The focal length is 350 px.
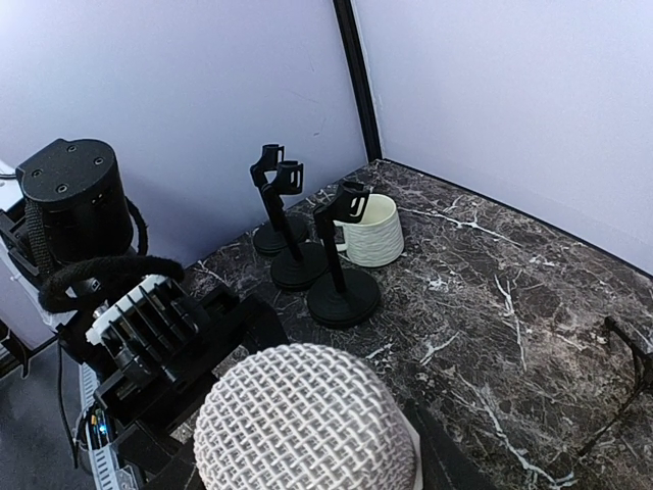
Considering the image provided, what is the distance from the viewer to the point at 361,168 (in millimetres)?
853

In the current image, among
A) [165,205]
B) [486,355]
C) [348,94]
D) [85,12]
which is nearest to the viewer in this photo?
[486,355]

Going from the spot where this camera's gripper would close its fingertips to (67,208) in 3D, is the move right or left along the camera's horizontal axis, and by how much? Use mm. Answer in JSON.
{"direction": "left", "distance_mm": 124}

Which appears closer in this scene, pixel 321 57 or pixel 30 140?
pixel 30 140

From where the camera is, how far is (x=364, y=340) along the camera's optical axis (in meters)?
0.465

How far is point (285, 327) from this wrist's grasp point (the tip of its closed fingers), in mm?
433

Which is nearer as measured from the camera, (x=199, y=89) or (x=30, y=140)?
(x=30, y=140)

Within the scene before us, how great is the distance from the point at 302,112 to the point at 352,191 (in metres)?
0.425

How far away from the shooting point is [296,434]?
0.185 ft

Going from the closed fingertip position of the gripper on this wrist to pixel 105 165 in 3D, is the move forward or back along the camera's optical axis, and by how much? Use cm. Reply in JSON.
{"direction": "forward", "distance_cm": 6.5}

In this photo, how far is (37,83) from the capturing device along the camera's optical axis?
433 mm

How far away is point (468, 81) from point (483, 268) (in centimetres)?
34.7

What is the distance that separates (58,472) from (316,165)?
33.02 inches

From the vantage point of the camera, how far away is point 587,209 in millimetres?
476

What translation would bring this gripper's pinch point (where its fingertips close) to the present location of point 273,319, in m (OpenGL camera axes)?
(-0.024, 0.012, -0.095)

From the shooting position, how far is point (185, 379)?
16.4 centimetres

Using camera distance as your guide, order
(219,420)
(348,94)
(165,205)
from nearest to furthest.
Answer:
(219,420), (165,205), (348,94)

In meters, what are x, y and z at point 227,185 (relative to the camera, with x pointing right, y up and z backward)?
(-0.196, 0.131, -0.738)

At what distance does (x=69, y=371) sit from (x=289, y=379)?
2.284ft

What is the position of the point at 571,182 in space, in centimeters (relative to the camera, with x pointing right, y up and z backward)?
(43.4, 10.8, -48.0)

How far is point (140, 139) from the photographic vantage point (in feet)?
1.942

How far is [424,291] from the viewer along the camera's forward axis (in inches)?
19.90

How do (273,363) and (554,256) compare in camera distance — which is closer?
(273,363)

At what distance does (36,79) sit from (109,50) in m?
0.146

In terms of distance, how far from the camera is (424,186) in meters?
0.727

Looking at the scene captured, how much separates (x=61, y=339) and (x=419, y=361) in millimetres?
506

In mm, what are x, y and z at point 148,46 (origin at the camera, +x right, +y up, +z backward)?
(-312, 367, -522)
